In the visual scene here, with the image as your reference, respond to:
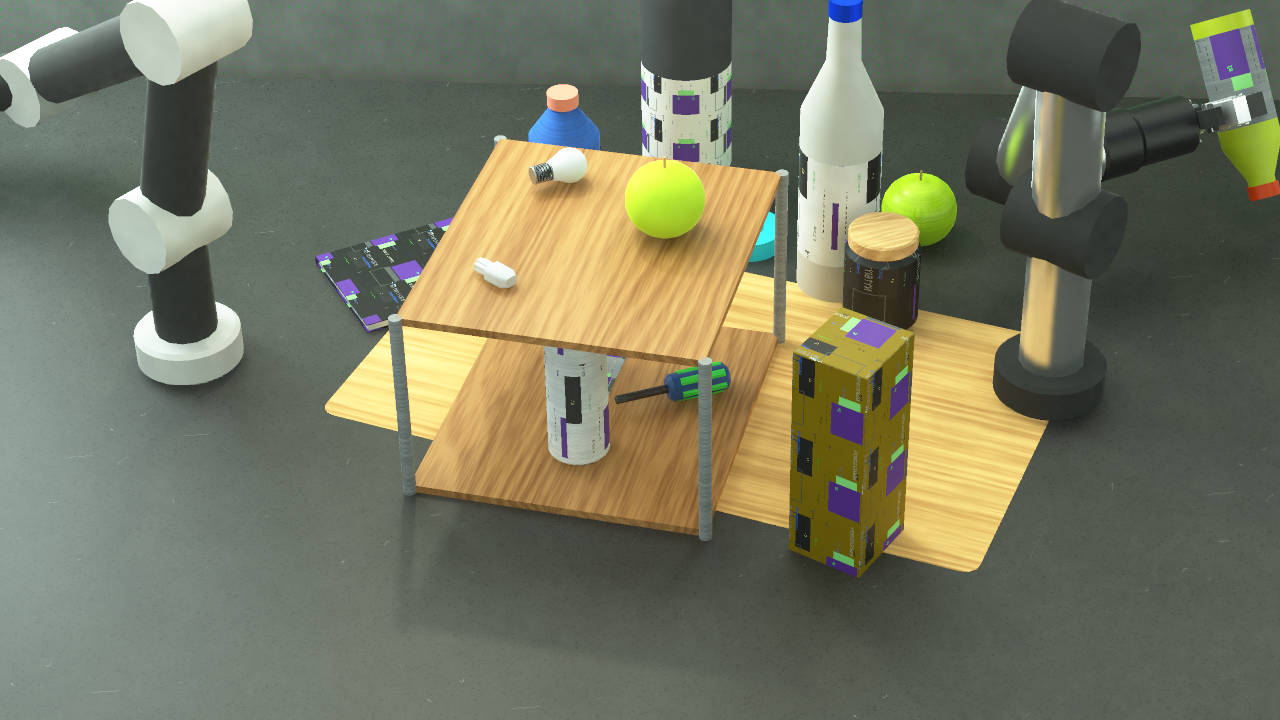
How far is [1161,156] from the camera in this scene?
2.416 meters

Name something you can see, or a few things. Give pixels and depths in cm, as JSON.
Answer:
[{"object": "bottle", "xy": [1245, 76], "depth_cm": 243.0}, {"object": "can", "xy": [577, 405], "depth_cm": 217.7}]

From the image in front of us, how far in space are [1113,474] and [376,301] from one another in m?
0.704

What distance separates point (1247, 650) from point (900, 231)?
526 mm

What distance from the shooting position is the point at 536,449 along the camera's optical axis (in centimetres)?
224.0

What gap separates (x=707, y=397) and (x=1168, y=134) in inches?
23.91

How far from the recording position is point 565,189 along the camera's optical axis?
7.404 feet

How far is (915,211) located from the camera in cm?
246.0

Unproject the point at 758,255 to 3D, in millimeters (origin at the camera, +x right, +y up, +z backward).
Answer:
(114, 101, -2483)

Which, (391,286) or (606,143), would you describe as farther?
(606,143)

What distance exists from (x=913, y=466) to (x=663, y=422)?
0.731ft

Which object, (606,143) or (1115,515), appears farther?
(606,143)

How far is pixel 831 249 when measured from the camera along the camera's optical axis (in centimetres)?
239.3

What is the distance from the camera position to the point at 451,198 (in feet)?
8.491

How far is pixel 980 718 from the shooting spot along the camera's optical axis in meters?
1.971

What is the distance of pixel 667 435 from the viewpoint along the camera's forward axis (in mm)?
2253

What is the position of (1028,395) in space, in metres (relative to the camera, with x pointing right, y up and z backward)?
(0.340, -0.031, -2.260)

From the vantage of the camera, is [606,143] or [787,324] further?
[606,143]
